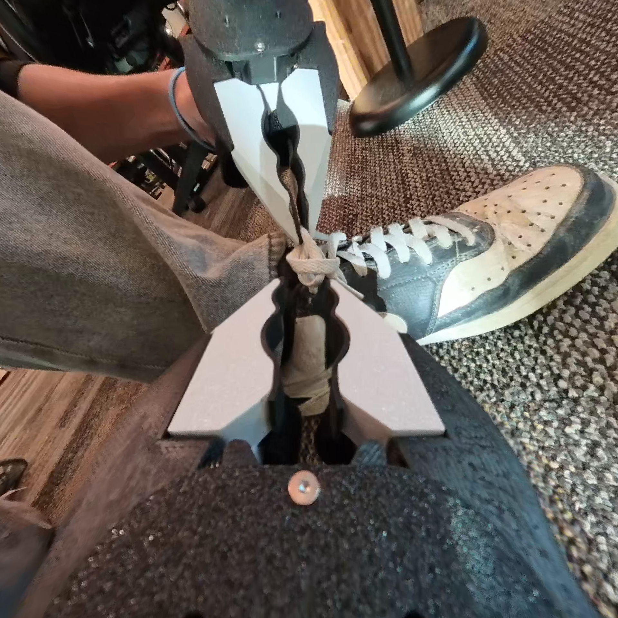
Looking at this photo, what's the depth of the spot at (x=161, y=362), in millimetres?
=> Roughly 180 mm.
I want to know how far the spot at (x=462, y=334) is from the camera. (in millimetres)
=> About 189 mm from the camera.
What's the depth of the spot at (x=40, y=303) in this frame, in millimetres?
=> The spot at (x=40, y=303) sits about 145 mm away.
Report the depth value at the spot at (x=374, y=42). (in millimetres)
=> Maybe 541 mm.
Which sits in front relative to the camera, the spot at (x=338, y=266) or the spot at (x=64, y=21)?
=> The closer one is the spot at (x=338, y=266).
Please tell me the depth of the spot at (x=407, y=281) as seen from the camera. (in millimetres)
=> Close to 165 mm.
